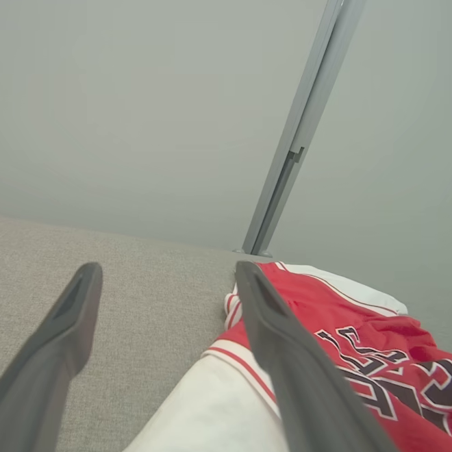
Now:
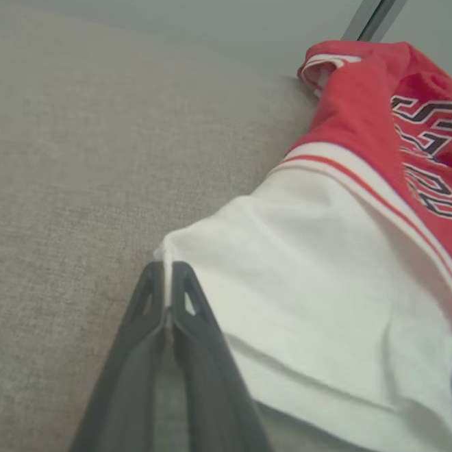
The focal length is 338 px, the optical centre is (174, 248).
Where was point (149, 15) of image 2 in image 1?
[116, 208]
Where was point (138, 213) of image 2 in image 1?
[113, 367]
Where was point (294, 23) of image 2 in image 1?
[220, 204]
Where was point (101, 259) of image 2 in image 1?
[93, 396]
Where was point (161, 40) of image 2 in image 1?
[124, 242]
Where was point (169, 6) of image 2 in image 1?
[130, 201]
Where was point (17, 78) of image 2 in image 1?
[36, 288]
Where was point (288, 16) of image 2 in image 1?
[215, 200]
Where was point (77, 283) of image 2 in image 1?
[81, 412]
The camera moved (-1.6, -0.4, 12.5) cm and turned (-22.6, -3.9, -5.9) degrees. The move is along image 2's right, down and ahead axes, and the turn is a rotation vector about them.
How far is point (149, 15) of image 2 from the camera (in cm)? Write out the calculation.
Match in image 1: (116, 208)
Lens distortion: too large to triangulate
Depth by eye ~ 53.4 cm
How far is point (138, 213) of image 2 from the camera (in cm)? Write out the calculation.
Match in image 1: (113, 367)
Lens distortion: small
Corrected for the turn = (113, 367) rotated by (22.6, 3.9, 5.9) degrees = (135, 224)
Disparity in y = 224 - 213 = 11 px
Pixels from centre = 224 - 248 = -24 px
Depth = (focal length * move down - pixels from centre * move ahead) / disparity = (338 * (-0.4) - (-24) * 12.5) / 11 = (-135.2 - (-300)) / 11 = 164.8 / 11 = 15.0 cm
